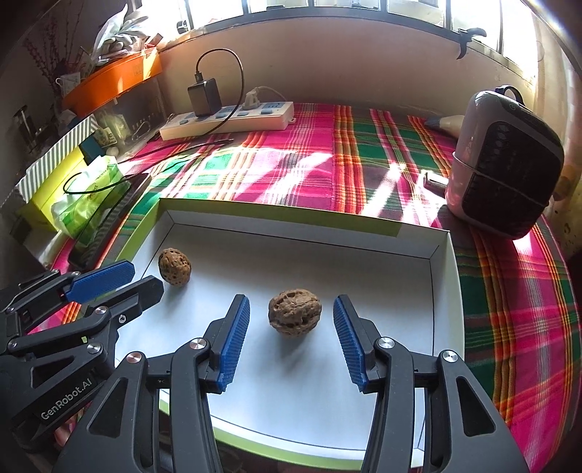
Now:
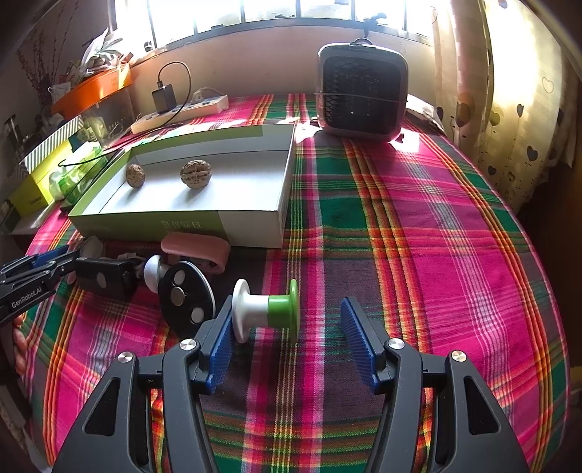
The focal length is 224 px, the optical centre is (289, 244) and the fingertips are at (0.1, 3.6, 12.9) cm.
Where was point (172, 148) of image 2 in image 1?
[233, 217]
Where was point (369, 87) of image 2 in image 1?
[523, 175]
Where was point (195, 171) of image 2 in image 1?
[300, 323]
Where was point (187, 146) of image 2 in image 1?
[261, 221]
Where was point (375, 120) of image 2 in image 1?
[515, 220]
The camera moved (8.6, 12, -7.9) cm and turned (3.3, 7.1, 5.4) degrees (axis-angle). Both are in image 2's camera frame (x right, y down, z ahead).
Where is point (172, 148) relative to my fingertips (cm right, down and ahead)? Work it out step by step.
Match in image 1: (233, 217)
Lens distortion: too large to triangulate
Estimated depth ≈ 24.8 cm
Right of the camera ≈ -15.5 cm
Down from the camera ≈ -12.6 cm
Offset = (right, down, depth) - fingertips = (-15.5, -12.6, 24.8) - (0.1, 3.6, 12.9) = (-15.6, -16.2, 11.9) cm
Between the fingers? no
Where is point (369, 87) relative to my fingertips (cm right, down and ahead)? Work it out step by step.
Match in image 1: (523, 175)
Lens distortion: too large to triangulate
Estimated depth ≈ 20.3 cm
Right of the camera ≈ 9.3 cm
Down from the camera ≈ -18.4 cm
Offset = (right, down, depth) - fingertips = (9.3, -18.4, 20.3) - (0.1, 3.6, 12.9) = (9.2, -22.0, 7.4) cm
Between the fingers? no
